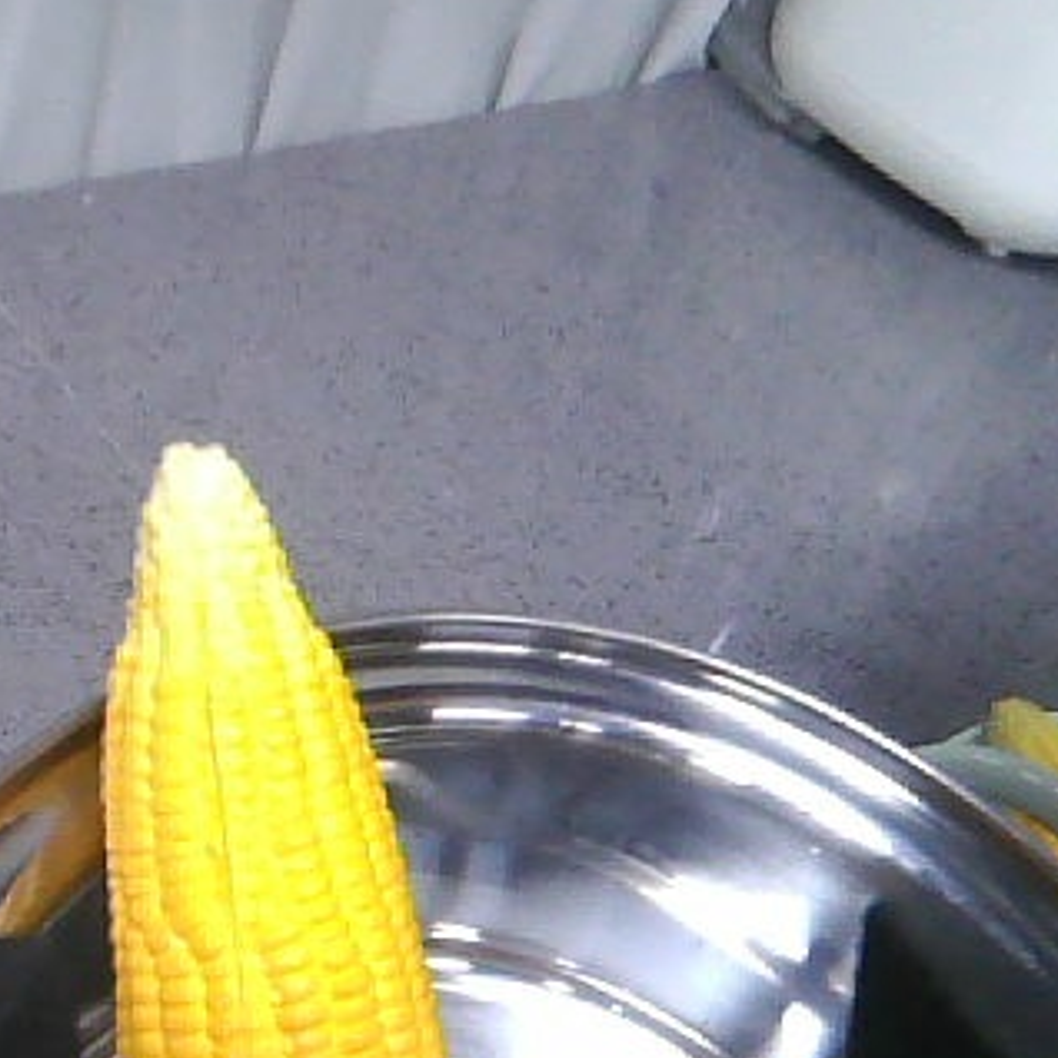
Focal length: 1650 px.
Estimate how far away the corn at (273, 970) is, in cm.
24.3
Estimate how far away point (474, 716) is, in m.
0.304
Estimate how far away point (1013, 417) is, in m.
0.682
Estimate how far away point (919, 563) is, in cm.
59.2
